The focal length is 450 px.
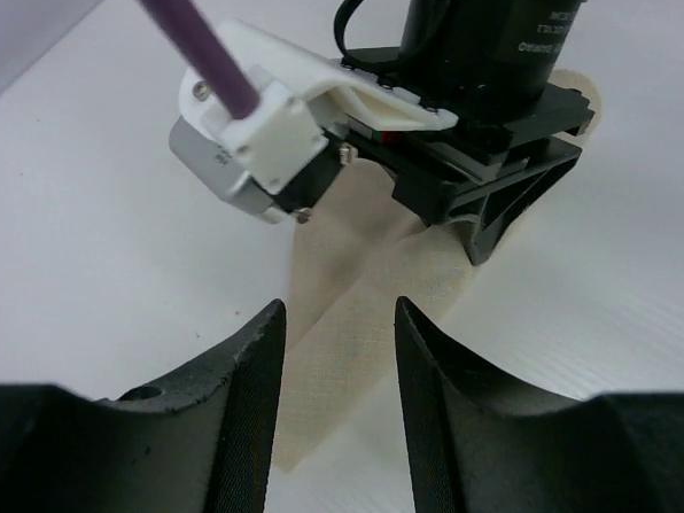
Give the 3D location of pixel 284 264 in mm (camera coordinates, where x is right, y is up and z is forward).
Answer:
(-37, -5, 291)

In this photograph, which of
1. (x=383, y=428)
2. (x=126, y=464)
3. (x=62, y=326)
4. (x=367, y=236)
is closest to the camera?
(x=126, y=464)

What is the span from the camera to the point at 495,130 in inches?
5.42

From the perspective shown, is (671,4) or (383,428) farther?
(671,4)

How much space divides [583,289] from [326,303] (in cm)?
14.5

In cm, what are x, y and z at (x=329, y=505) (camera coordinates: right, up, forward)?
(-0.6, -12.9, 23.2)

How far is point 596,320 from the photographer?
0.776ft

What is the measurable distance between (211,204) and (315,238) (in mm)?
85

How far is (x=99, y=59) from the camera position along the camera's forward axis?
1.379 feet

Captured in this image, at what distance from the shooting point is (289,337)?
0.272 meters

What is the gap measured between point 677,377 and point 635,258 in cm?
6.3

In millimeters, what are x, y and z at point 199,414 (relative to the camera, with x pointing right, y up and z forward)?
(-20, -22, 63)

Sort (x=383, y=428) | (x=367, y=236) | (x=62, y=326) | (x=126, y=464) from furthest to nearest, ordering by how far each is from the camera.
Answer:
1. (x=62, y=326)
2. (x=367, y=236)
3. (x=383, y=428)
4. (x=126, y=464)

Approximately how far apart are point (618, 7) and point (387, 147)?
27.1 centimetres

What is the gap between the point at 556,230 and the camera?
0.851ft

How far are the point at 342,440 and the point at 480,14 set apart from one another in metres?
0.208

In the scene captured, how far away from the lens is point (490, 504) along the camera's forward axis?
0.199 feet

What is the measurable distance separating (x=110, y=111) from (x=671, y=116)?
1.379 ft

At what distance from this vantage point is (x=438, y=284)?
24.4cm

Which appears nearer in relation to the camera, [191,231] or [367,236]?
[367,236]

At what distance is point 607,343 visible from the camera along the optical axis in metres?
0.231

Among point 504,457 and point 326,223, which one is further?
point 326,223

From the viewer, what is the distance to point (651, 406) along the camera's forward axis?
34 millimetres
